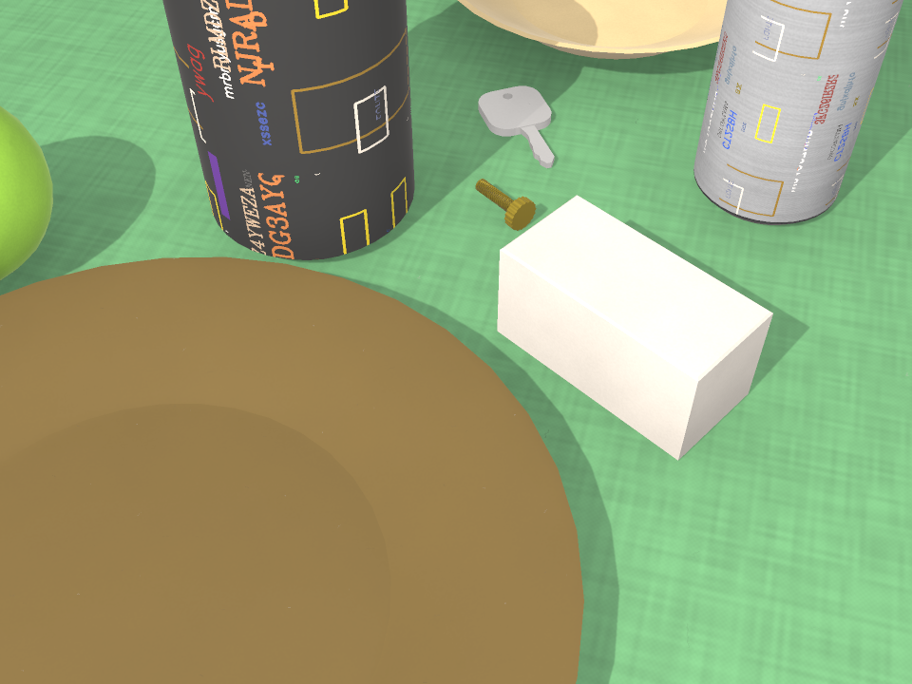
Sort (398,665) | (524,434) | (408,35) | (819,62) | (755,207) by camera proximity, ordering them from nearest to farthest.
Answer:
(398,665) → (524,434) → (819,62) → (755,207) → (408,35)

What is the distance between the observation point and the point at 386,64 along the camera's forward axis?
1.077ft

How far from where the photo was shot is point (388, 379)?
0.32 meters

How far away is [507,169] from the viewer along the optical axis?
40.8 centimetres

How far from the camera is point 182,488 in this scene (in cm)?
30.6

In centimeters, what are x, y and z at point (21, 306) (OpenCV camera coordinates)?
(-13.7, -1.1, 33.6)

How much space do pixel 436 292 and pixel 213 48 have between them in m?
0.11

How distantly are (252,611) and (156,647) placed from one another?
0.03 metres

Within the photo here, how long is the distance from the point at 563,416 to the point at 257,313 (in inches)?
4.01

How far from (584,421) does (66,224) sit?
0.20 m

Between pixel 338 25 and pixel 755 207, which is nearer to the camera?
pixel 338 25

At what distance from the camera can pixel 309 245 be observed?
14.24 inches

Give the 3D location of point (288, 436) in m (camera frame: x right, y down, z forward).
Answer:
(-0.050, 0.028, 0.319)

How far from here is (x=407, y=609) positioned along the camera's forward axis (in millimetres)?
279

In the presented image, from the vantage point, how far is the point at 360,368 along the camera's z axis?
0.33 meters

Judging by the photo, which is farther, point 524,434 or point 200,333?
point 200,333

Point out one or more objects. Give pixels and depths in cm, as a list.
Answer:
- key [519, 117]: 42.4 cm

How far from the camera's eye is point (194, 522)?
299 mm
